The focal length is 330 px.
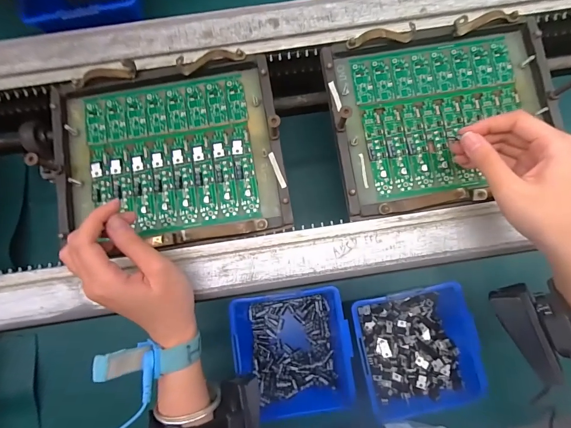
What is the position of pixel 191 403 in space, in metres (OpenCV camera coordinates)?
(-0.078, 0.156, 0.271)

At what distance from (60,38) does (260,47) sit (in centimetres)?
19.7

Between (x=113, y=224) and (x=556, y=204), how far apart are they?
0.324 metres

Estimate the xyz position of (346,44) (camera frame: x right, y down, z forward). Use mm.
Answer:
(62, -170, 331)

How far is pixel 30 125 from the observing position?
1.290ft

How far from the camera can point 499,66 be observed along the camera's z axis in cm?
34.1

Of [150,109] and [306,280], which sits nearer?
[306,280]

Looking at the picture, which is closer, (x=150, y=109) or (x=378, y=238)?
(x=378, y=238)

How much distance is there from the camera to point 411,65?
342 mm

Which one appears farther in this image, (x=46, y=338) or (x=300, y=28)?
(x=46, y=338)

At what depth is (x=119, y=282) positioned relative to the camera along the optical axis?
236mm

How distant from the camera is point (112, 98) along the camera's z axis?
340 millimetres

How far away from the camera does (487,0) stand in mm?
341

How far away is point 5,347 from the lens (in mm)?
407

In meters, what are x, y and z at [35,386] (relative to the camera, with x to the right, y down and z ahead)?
(-0.304, 0.210, 0.400)

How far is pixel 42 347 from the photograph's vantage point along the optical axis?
16.31 inches

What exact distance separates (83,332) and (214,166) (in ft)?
1.073

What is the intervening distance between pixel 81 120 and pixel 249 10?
0.675 feet

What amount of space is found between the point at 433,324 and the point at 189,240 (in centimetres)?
29.2

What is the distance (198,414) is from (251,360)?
0.117 meters

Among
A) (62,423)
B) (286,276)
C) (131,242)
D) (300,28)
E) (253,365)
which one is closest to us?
(131,242)

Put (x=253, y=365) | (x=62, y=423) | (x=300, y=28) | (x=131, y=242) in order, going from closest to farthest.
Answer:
(x=131, y=242)
(x=300, y=28)
(x=253, y=365)
(x=62, y=423)

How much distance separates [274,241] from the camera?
31.4 centimetres
